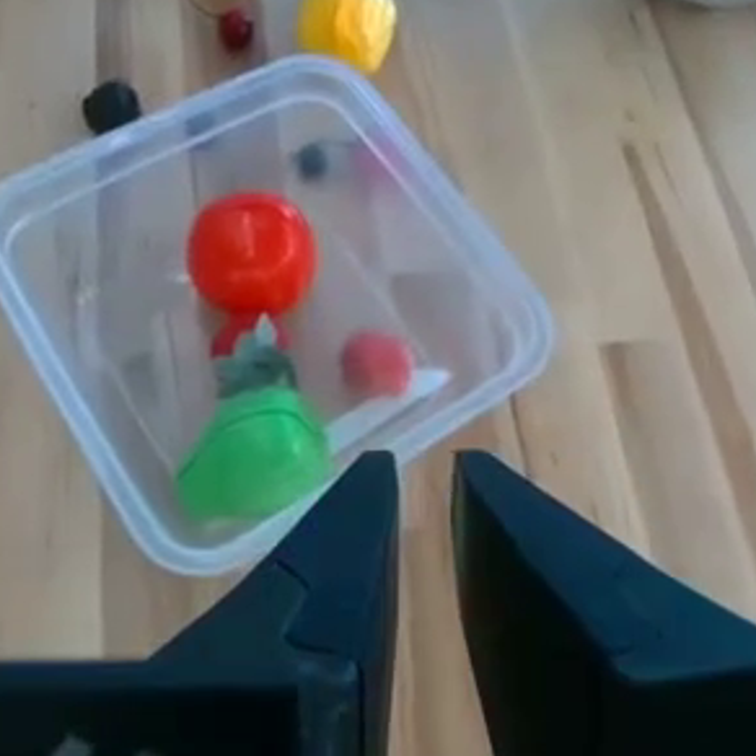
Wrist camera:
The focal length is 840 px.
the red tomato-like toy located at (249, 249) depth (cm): 34
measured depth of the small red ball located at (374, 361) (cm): 37
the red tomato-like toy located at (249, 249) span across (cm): 5
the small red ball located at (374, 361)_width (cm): 3
